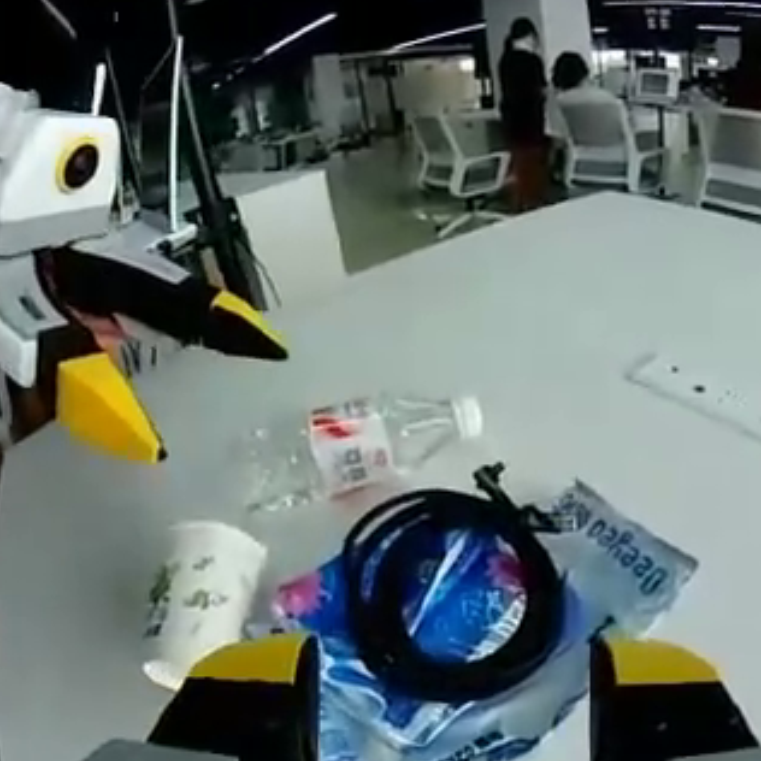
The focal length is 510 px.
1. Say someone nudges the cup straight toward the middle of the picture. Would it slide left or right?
right
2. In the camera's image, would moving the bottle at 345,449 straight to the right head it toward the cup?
no
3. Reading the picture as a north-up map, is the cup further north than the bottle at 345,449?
no
